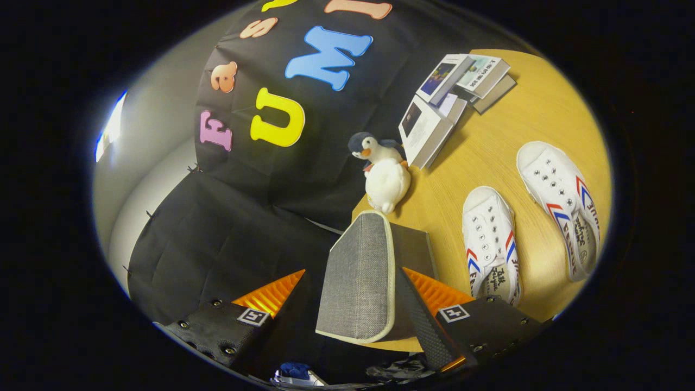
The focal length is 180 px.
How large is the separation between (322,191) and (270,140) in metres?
0.467

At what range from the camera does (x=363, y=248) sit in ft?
0.861

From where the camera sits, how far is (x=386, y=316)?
16.6 cm

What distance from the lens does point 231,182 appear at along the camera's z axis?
1088 millimetres

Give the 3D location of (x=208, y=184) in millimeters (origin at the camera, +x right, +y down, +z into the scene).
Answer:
(-1062, -153, 996)

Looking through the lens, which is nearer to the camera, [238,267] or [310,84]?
[310,84]

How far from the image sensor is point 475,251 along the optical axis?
196 millimetres

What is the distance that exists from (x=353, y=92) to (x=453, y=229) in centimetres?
72.3

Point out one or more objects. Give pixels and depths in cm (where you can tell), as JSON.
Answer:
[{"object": "toy penguin", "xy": [383, 171], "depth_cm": 52.0}, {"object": "desk", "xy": [521, 108]}, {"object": "grey box", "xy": [361, 276], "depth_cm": 22.8}]

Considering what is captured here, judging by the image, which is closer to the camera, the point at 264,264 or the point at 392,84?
the point at 392,84

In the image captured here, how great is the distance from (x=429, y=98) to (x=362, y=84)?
0.370 metres

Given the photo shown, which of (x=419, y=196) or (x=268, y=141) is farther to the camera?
(x=268, y=141)

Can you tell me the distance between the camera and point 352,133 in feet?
2.586

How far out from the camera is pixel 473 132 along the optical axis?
320mm

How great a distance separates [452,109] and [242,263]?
1.193m

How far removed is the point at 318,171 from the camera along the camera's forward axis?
96.4cm

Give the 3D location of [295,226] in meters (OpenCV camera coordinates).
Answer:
(-0.372, 0.179, 1.118)

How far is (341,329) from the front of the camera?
19.2 centimetres
